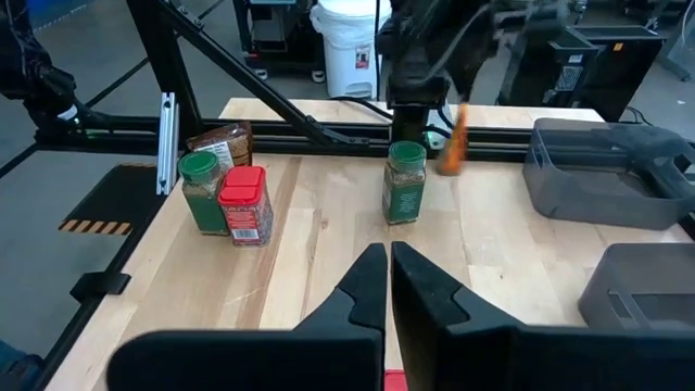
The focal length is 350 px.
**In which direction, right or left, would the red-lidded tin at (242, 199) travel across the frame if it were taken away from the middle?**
Left.

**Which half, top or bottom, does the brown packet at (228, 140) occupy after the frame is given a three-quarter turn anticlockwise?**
Top.

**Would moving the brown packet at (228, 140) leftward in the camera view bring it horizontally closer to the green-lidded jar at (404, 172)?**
No.

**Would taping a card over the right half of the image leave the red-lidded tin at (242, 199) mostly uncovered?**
Yes.

